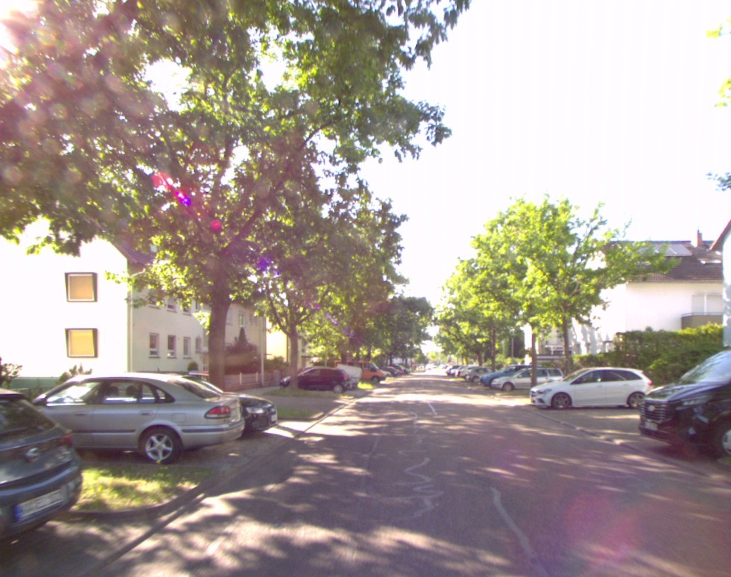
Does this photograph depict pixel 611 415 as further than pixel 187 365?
No

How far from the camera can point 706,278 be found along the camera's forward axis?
1278 inches

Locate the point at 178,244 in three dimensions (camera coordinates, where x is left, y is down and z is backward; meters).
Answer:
(4.87, -1.07, -14.68)

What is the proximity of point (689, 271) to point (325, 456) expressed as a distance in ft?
108

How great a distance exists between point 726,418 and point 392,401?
54.3 ft

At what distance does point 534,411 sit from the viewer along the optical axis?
61.4 feet

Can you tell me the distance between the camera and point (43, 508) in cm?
414

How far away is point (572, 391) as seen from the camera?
18.4m

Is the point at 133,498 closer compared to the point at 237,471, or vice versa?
the point at 133,498

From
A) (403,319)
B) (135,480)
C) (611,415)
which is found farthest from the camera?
(403,319)

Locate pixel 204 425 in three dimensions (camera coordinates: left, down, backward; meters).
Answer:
(2.51, 2.18, -8.26)

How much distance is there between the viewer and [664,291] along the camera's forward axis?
108ft

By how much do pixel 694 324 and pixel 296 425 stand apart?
2751 cm

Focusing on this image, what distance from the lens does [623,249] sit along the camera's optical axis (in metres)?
20.7

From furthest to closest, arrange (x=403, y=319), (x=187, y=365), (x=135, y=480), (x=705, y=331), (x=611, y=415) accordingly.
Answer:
(x=403, y=319), (x=187, y=365), (x=705, y=331), (x=611, y=415), (x=135, y=480)

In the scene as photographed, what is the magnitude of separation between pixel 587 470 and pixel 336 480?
4.06m

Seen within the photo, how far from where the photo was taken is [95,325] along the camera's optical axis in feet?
92.7

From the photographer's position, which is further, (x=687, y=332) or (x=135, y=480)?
(x=687, y=332)

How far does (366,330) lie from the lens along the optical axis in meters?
46.6

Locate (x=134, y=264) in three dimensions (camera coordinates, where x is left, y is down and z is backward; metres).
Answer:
(11.49, -1.06, -27.90)

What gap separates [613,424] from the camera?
47.6 feet

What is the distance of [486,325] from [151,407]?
3357 centimetres

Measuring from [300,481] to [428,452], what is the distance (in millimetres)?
3068
